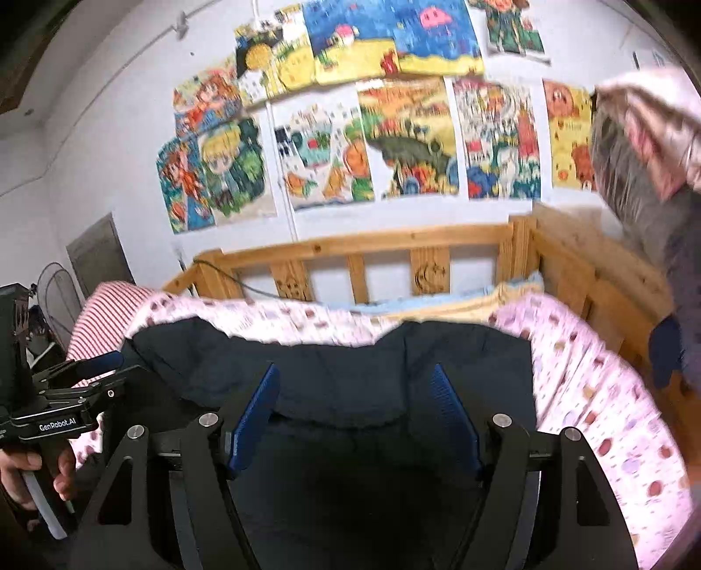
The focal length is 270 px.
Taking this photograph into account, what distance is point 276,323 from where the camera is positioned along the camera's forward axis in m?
0.395

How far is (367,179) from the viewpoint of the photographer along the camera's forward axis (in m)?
0.728

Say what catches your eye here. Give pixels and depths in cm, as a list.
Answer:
- jacket [351,364]: 27.4 cm

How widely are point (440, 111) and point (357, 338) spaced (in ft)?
2.159

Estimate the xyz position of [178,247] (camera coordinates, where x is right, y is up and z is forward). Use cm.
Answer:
(-72.0, 20.4, 94.1)

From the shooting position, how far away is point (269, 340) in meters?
0.373

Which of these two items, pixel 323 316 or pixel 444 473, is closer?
pixel 444 473

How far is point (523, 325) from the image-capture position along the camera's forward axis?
1.006ft

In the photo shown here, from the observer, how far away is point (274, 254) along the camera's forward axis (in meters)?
0.818

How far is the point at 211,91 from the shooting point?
61.9cm

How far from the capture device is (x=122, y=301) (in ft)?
1.189

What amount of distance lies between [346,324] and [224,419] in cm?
32.3

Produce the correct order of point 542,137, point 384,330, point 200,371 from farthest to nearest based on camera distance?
point 542,137 > point 384,330 > point 200,371

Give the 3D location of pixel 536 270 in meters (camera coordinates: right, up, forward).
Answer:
(0.512, 0.075, 0.633)

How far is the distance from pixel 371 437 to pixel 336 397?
5.7 cm

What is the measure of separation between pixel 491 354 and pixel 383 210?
2.032 feet

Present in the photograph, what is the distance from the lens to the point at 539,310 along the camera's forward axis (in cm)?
32.7

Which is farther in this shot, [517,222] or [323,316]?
[517,222]
